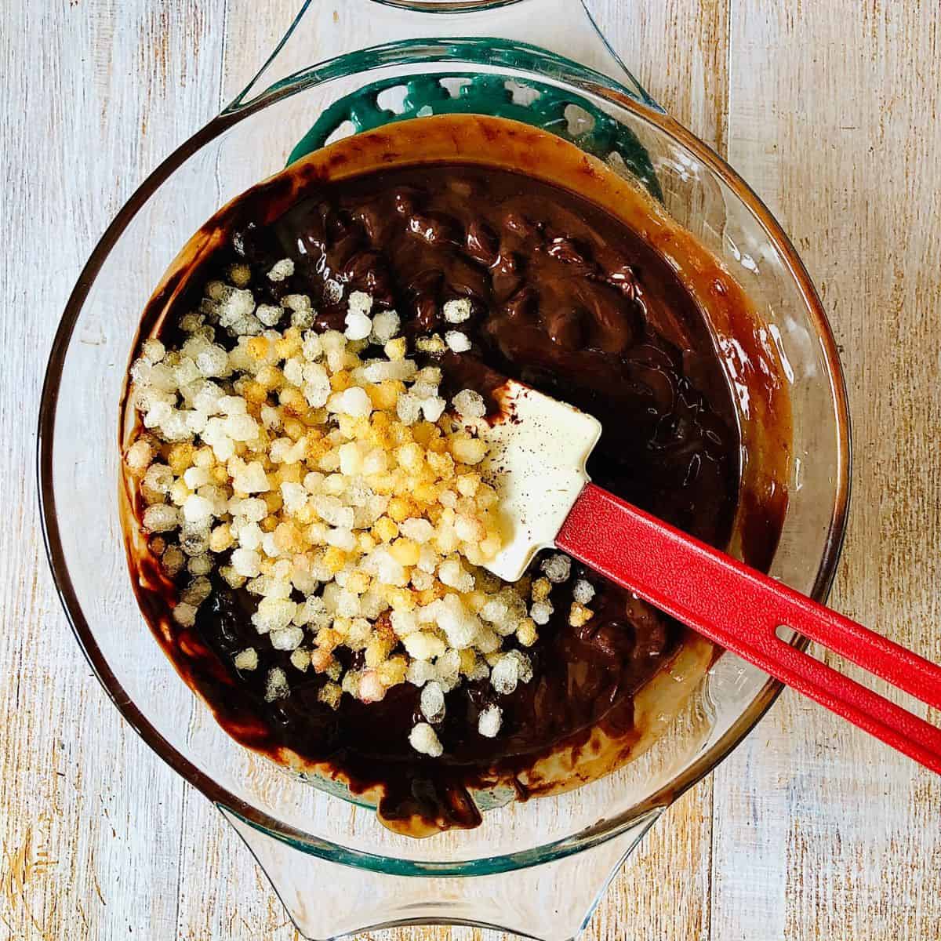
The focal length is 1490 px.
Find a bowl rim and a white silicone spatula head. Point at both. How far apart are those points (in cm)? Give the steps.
Bowl rim: pixel (319, 842), depth ≈ 42.5 cm
White silicone spatula head: pixel (535, 470), depth ≈ 41.6 cm
Difference in the image plane ≈ 12.3 cm
Depth difference = 42.5 − 41.6 = 0.9 cm
Total distance = √(difference in the image plane² + depth difference²) = √(12.3² + 0.9²) = 12.3 cm
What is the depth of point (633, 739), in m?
0.45
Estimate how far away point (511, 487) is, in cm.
41.9
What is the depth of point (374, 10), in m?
0.43
